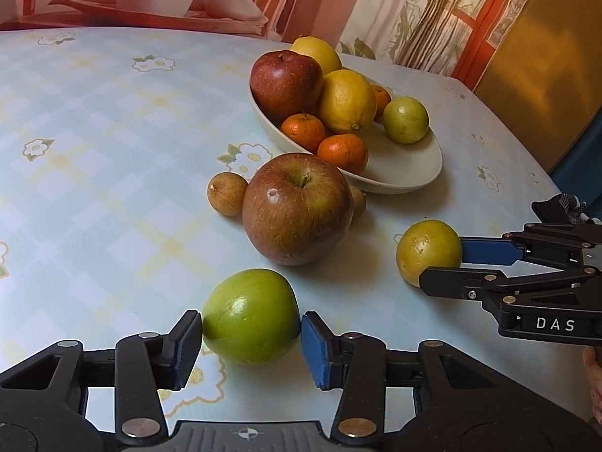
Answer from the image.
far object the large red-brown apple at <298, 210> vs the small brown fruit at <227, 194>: The small brown fruit
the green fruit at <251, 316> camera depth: 14.7 cm
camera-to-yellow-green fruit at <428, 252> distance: 21.4 cm
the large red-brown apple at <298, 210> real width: 6.3 cm
